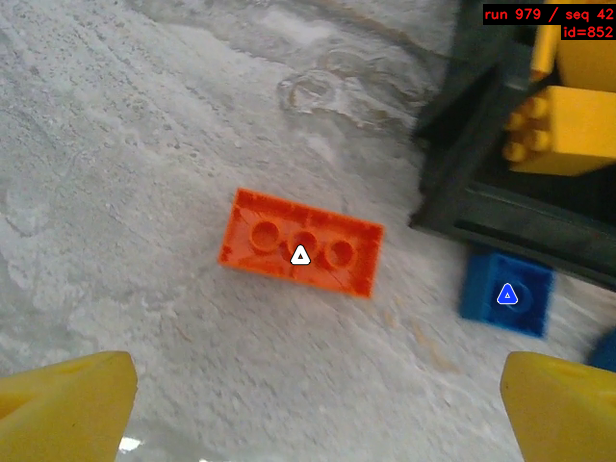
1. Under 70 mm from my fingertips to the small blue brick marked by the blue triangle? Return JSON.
{"value": false}
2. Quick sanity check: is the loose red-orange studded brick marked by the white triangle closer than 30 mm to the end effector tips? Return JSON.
{"value": false}
